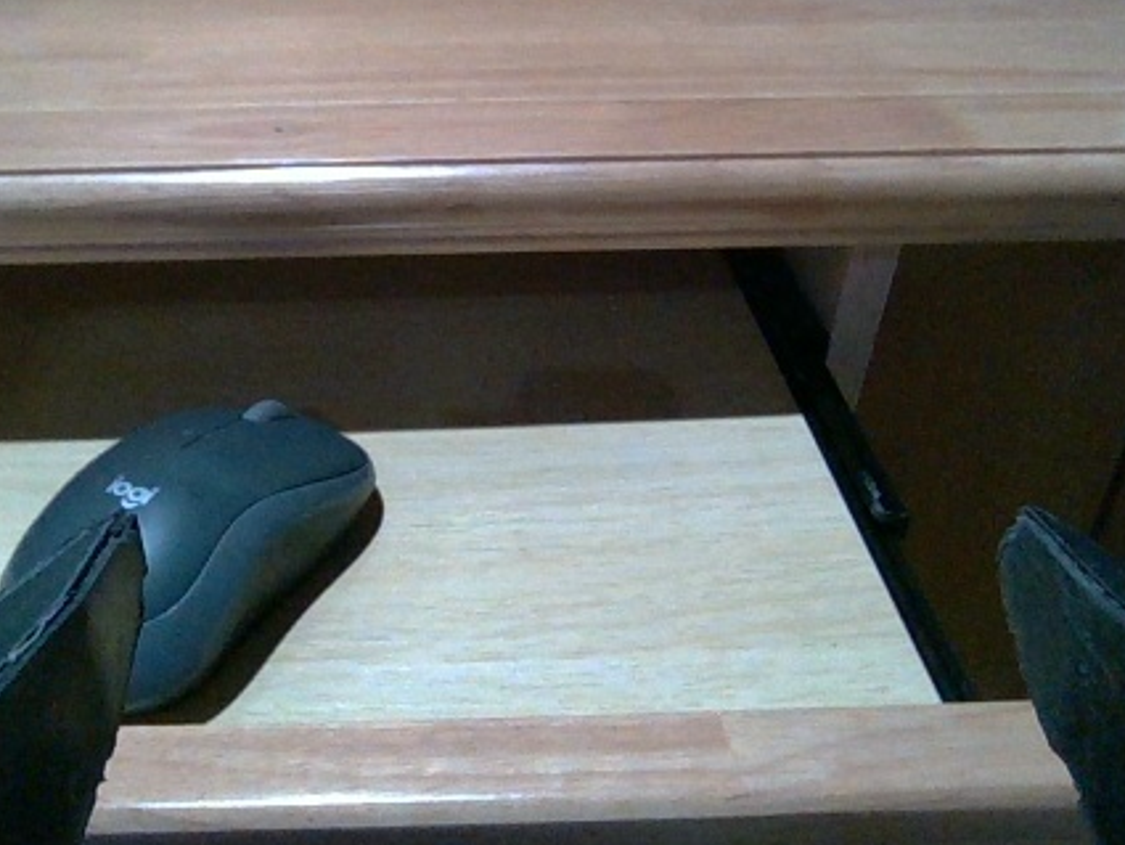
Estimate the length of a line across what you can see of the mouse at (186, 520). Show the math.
True size ~ 4.9 cm
Edge pixels: (112, 446), (265, 599)
Size in pixels = sqrt((265 - 112)**2 + (599 - 446)**2) = 216 px
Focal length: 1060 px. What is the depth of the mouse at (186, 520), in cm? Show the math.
Distance from the camera = focal length * true size / size in pixels = 1060 * 4.9 / 216 = 24.0 cm
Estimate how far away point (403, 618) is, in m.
0.240
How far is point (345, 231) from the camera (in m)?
0.268
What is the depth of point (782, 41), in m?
0.360
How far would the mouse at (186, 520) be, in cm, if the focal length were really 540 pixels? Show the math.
Distance from the camera = focal length * true size / size in pixels = 540 * 4.9 / 216 = 12.2 cm
